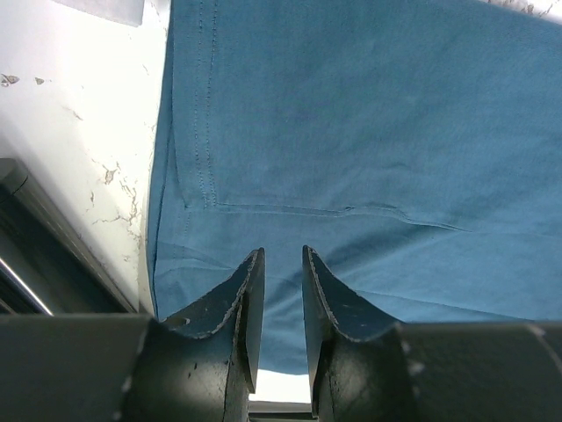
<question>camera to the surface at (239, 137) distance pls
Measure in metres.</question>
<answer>0.201m.</answer>
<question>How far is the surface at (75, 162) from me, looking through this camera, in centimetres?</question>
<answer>20.7cm.</answer>
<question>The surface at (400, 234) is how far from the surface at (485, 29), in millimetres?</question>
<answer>132mm.</answer>
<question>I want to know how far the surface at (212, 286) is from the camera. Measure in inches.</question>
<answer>10.6in.</answer>
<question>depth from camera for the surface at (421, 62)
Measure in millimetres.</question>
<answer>180mm.</answer>
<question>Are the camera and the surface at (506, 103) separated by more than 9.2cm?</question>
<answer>Yes.</answer>
